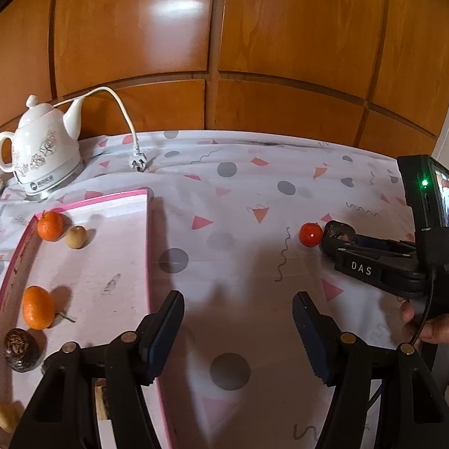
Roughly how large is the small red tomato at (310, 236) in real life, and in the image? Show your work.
Physical span ~ 2.9 cm
Opposite edges: (310, 222), (310, 247)
Span in the image = 247 - 222 = 25 px
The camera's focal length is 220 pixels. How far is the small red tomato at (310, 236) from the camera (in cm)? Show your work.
Distance = focal length * physical span / span in the image = 220 * 2.9 / 25 = 25.5 cm
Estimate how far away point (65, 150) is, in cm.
27.8
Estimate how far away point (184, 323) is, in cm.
16.6
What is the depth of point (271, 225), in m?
0.270
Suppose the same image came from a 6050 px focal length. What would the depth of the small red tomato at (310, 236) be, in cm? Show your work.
Distance = focal length * physical span / span in the image = 6050 * 2.9 / 25 = 701.8 cm
